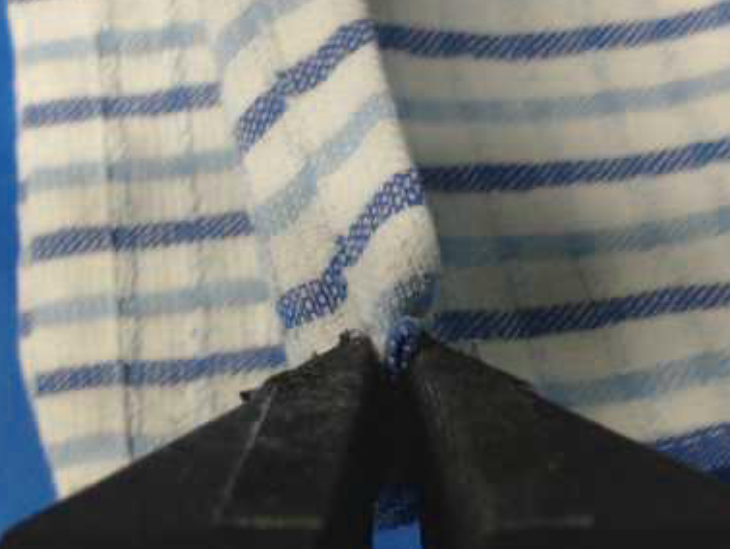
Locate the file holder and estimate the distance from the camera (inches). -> No file holder in view, so I can't say.
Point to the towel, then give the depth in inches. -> (688,87), 9 in
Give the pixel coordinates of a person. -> There isn't a person in this view.
